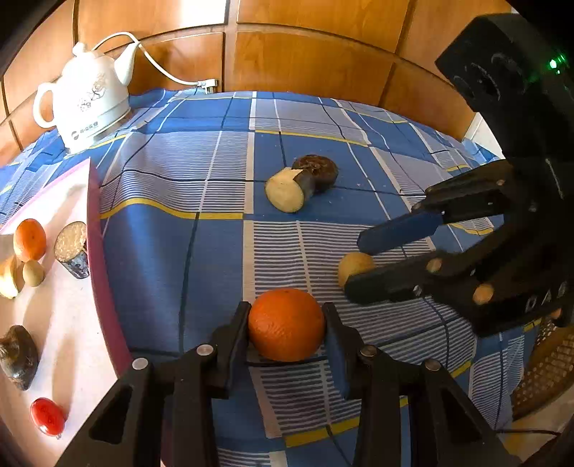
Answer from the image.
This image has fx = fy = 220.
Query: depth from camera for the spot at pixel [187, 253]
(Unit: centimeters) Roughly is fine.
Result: 14 centimeters from the camera.
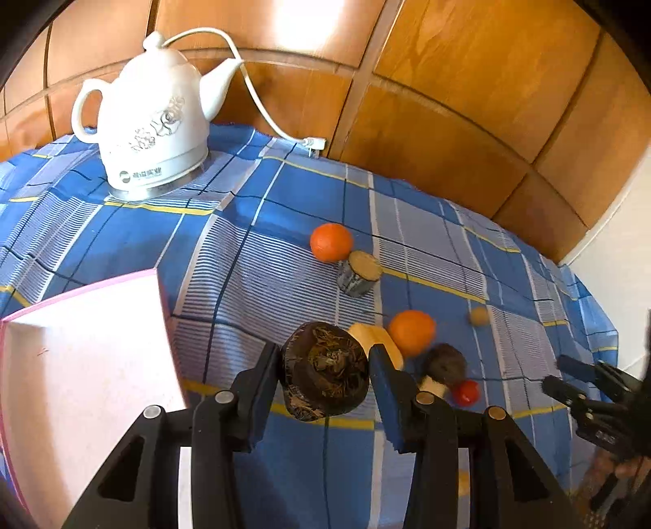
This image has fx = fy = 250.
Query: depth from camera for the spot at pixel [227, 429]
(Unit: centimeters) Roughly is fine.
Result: 6 centimeters from the camera.
